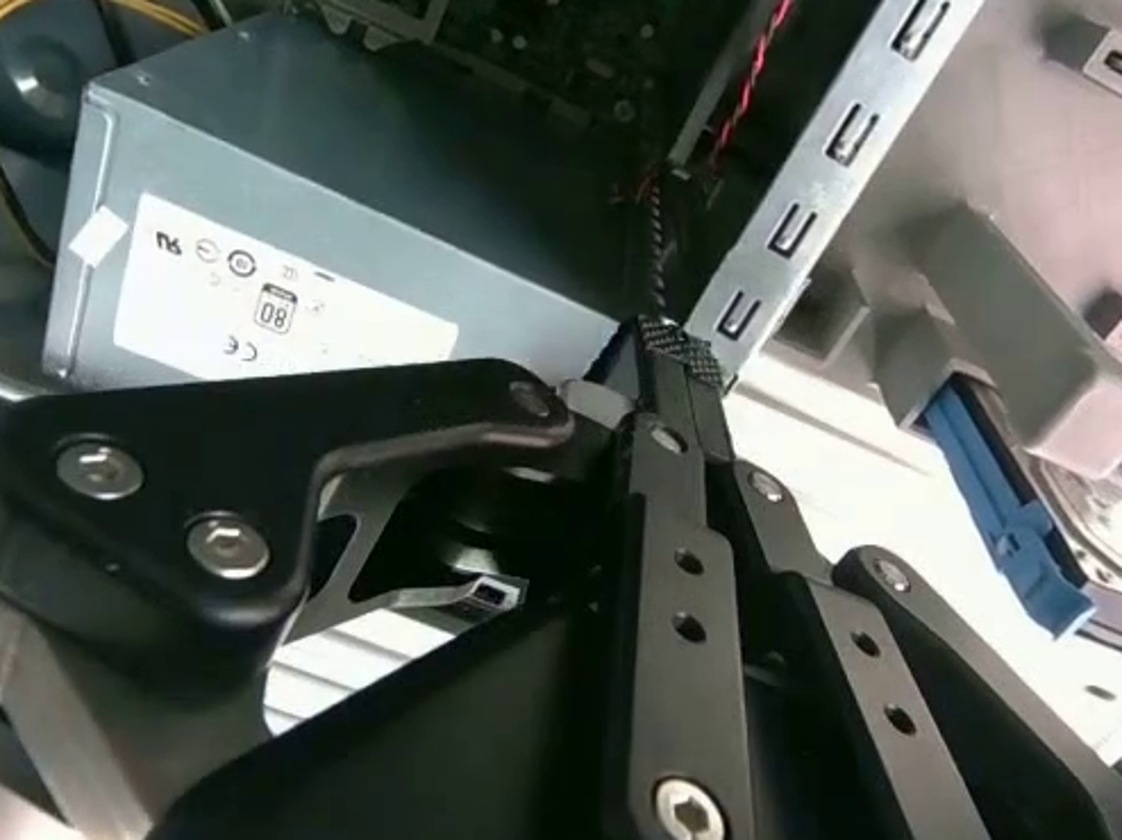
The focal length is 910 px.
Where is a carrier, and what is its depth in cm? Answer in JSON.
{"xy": [1005, 516], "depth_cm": 29.2}
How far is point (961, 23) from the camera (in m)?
0.163
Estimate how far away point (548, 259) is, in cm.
22.4
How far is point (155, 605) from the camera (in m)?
0.066
